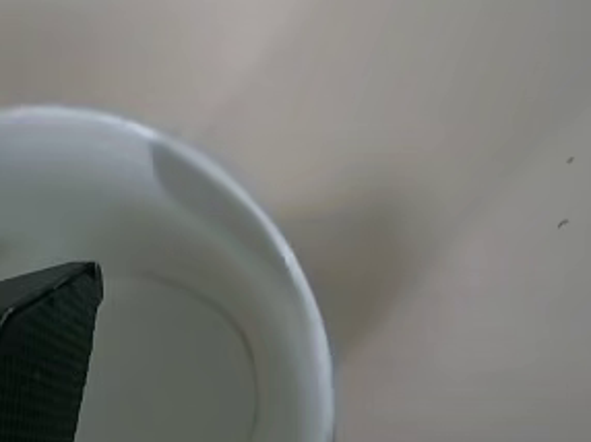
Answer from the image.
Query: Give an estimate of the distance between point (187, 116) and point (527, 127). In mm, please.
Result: Estimated: 81 mm.
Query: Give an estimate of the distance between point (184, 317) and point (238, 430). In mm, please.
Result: Estimated: 27 mm.
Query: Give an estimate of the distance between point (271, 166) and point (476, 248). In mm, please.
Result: Estimated: 51 mm.
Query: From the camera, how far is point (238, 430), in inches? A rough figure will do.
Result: Looks like 7 in.
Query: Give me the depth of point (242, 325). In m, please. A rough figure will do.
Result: Somewhere near 0.18 m.
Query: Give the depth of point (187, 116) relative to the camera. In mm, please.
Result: Maybe 191 mm.
